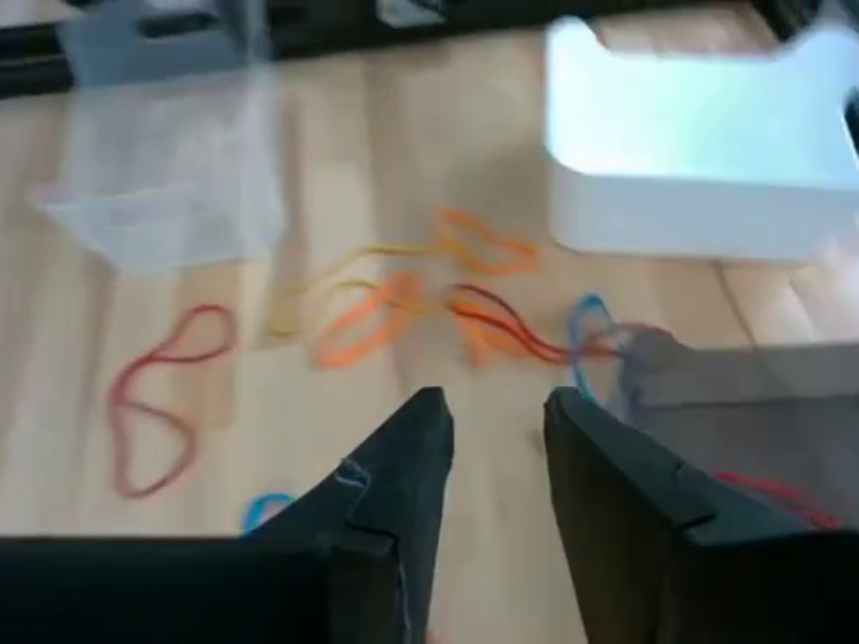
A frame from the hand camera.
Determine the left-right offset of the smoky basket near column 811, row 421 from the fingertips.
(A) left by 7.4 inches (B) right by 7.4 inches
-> B
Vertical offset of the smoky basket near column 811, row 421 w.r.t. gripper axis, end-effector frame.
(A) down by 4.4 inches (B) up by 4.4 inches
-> A
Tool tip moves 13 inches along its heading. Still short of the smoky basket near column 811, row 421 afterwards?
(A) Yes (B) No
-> B
